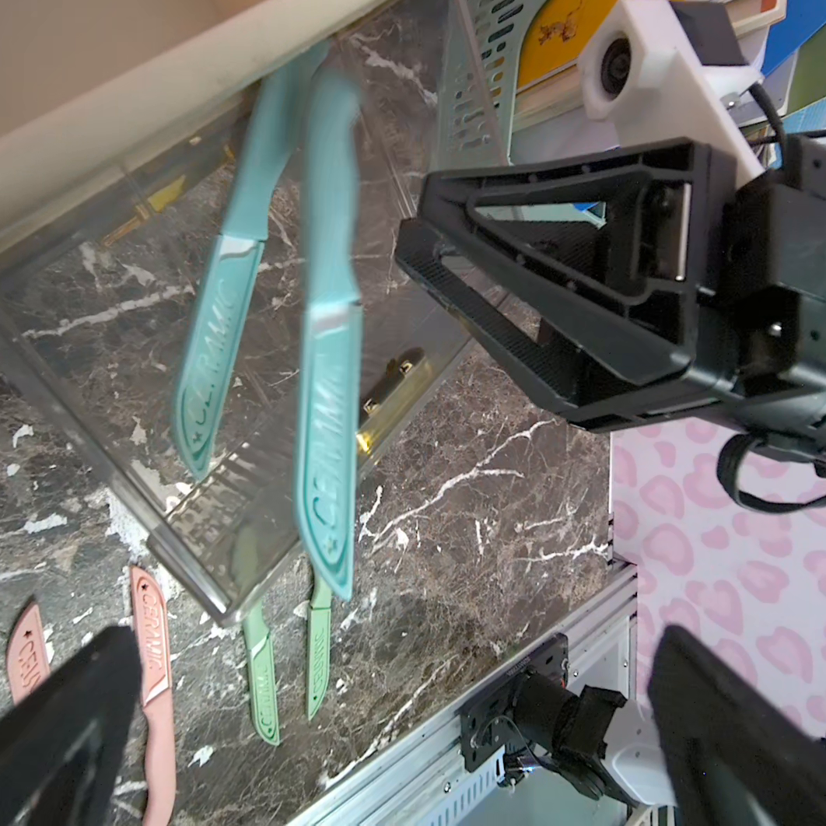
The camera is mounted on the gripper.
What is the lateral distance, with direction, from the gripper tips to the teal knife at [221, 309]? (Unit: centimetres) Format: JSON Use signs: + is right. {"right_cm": -6.3}
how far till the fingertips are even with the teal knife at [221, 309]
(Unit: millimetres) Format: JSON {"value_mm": 115}
